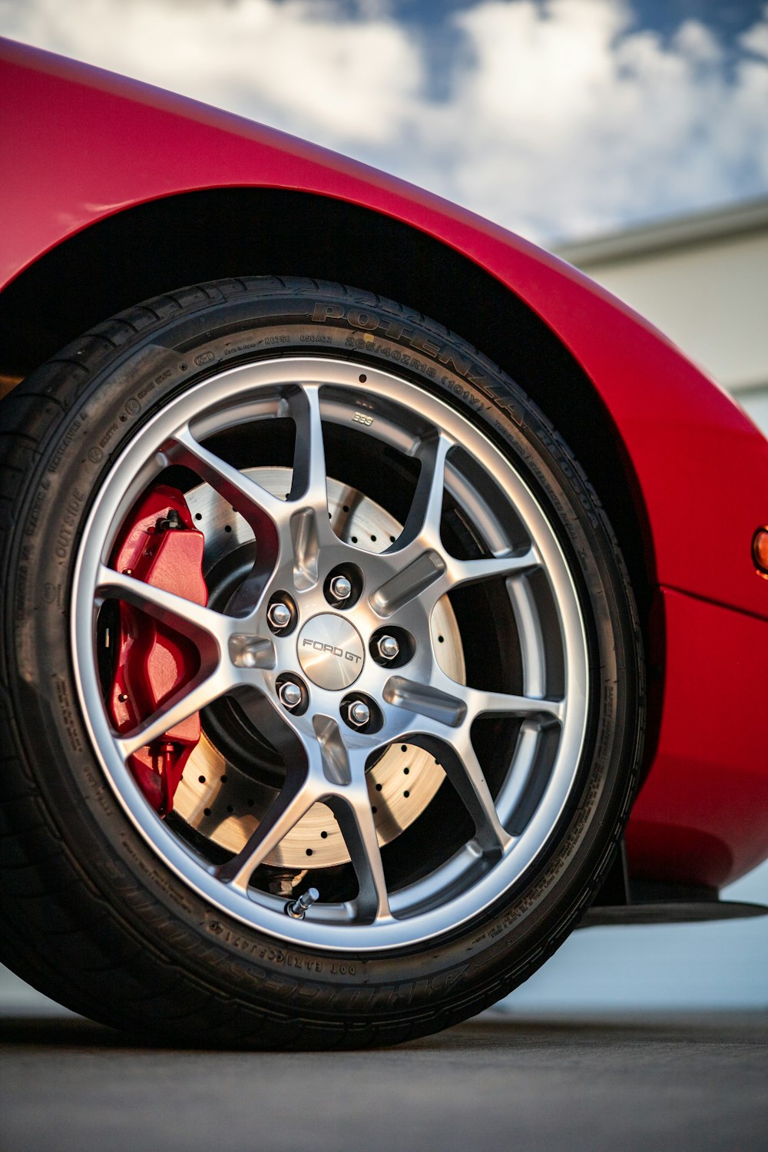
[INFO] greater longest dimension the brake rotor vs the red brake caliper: the brake rotor
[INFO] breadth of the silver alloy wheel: 49 centimeters
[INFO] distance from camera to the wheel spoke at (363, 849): 124 centimeters
